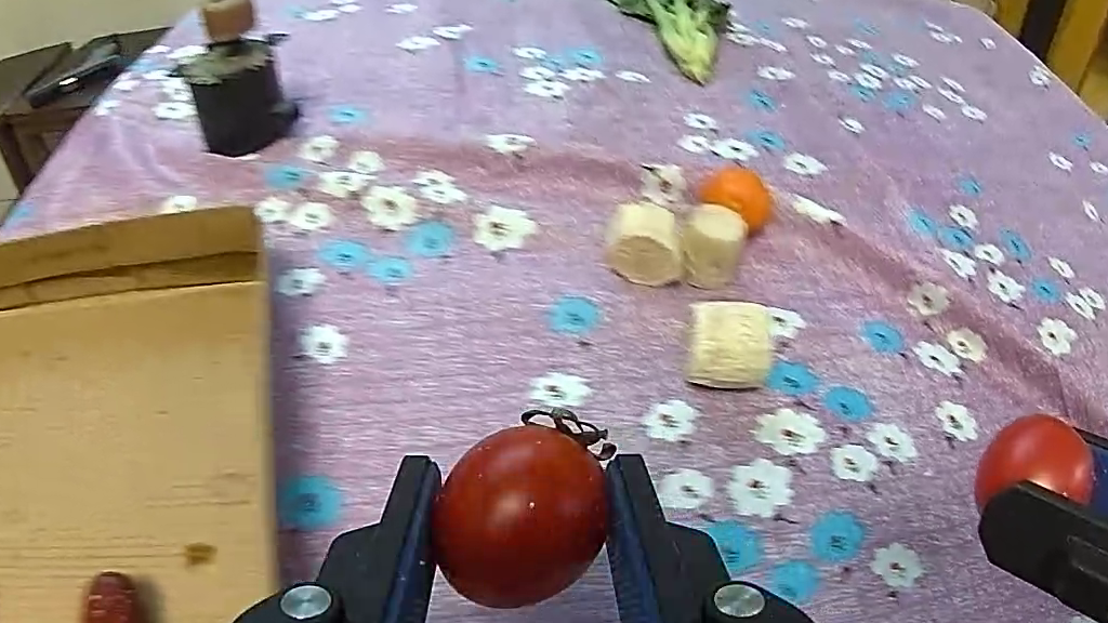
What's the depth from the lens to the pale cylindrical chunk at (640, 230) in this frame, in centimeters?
27.6 cm.
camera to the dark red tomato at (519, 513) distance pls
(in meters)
0.100 m.
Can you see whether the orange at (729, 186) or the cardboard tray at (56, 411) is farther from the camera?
The orange.
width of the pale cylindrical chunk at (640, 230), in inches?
1.2 in.
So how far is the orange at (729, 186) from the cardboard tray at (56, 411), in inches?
12.4 in.
